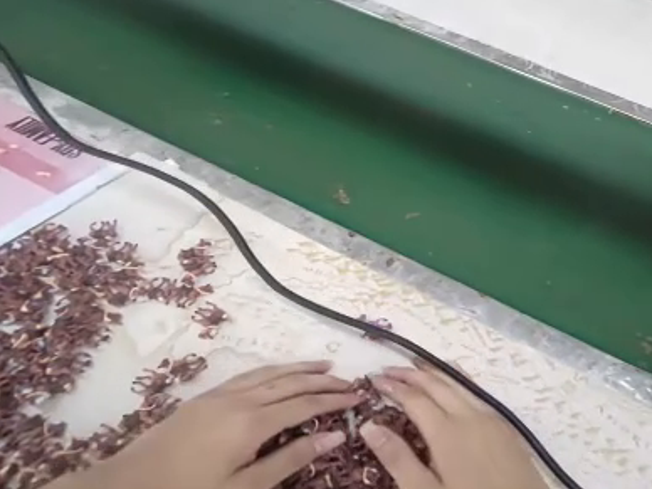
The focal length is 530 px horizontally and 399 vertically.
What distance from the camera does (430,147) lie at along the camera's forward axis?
593mm

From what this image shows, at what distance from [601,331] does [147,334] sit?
39.0 centimetres

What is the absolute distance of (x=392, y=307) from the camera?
487 millimetres

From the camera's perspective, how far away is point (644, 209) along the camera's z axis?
0.542 metres

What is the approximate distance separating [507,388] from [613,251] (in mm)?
216

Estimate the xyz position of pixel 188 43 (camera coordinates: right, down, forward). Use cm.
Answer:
(-17.0, -34.0, 68.7)

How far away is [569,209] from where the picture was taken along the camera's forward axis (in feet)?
1.782

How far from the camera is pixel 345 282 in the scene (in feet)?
1.647

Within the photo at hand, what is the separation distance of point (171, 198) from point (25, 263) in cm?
12.9

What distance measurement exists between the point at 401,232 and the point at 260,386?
0.219 m

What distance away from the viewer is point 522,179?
22.29 inches

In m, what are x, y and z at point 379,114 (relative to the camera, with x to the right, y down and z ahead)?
(0.064, -0.207, 0.618)

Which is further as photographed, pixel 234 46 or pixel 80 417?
pixel 234 46

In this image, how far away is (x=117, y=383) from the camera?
0.471 m

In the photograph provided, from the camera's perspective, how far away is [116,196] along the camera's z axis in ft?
1.849

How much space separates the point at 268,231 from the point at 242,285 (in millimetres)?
69

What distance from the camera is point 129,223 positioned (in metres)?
0.548

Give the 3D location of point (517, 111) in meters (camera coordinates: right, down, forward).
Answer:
(0.242, -0.223, 0.620)

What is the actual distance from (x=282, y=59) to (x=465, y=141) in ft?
0.910
